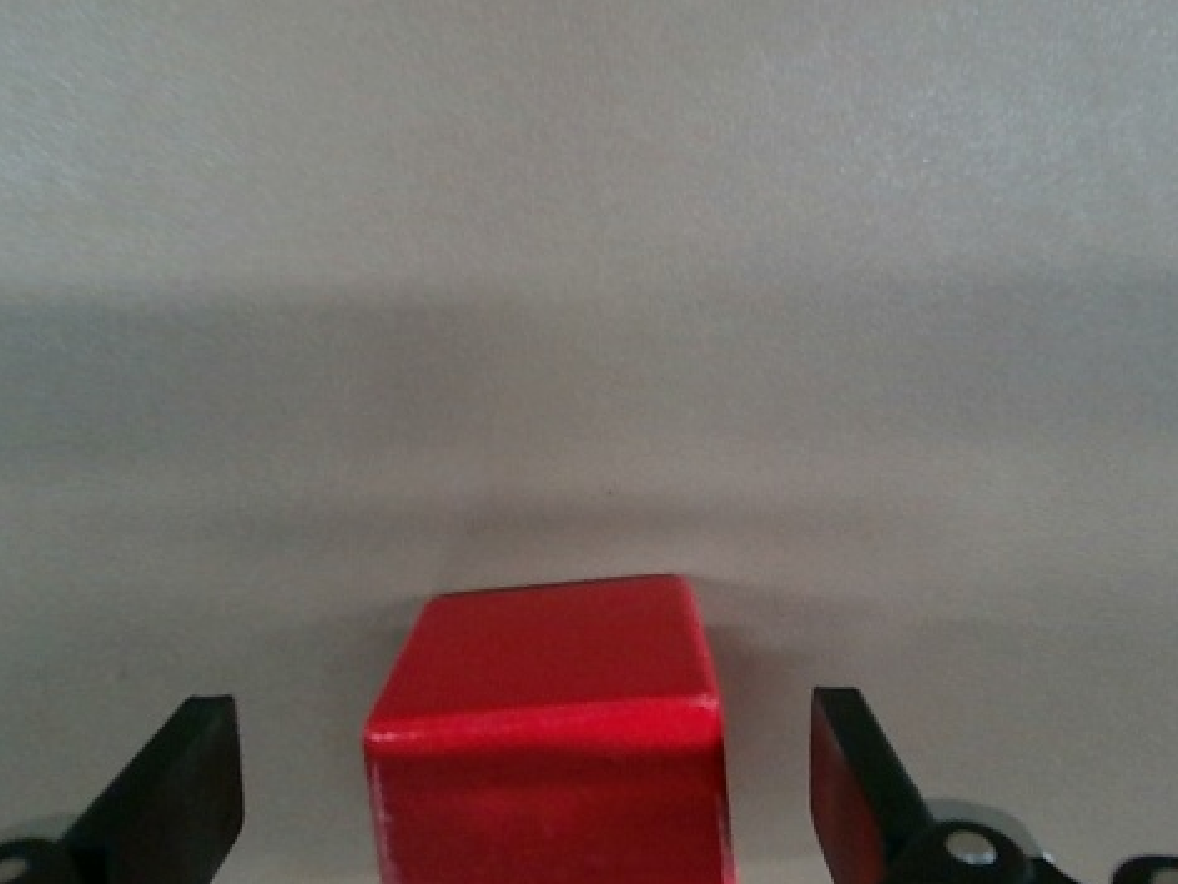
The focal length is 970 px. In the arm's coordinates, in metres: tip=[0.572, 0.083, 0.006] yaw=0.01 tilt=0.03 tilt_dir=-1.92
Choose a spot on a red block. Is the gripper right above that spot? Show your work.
Red block: pixel (542, 745)
Where the gripper would land: (531, 711)
Offset right in the image: about 0.005 m
Offset up in the image: about 0.013 m, after correcting for the viewing angle (in raw pixels, the point is below the landing spot)
Image right, in the arm's axes = (cos(yaw), sin(yaw)) = (cos(0.01), sin(0.01)) = (1.000, 0.010)
Image up, in the arm's axes = (-sin(yaw), cos(yaw)) = (-0.010, 1.000)
Move = offset right * image right + offset up * image up = 0.005 * (1.000, 0.010) + 0.013 * (-0.010, 1.000) = (0.005, 0.013) m
New position = tip + move = (0.572, 0.083) + (0.005, 0.013) = (0.577, 0.096) m
Distance to move = sqrt(0.005^2 + 0.013^2) = 0.014 m
Lined up (within 0.02 m)? 0.014 < 0.02, so yes
